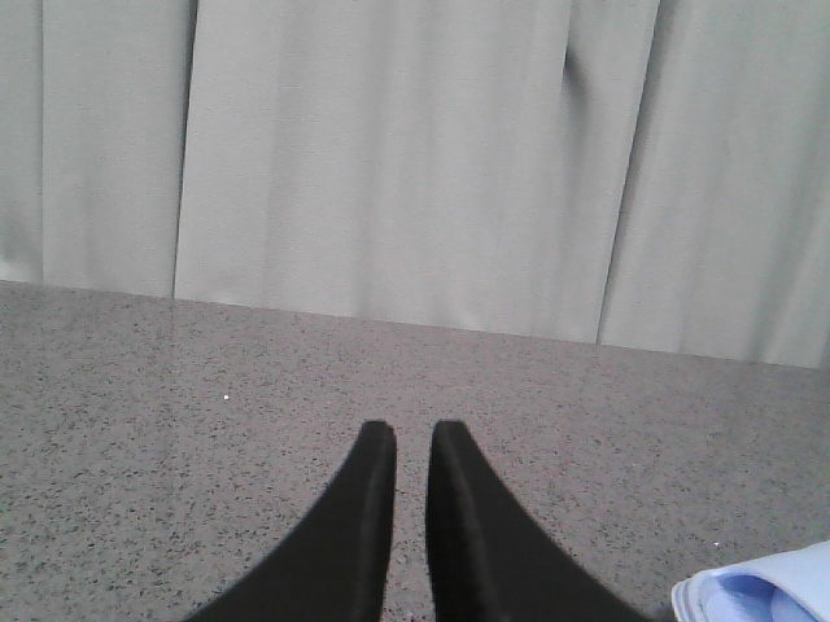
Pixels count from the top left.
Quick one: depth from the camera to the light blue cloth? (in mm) approx. 284 mm
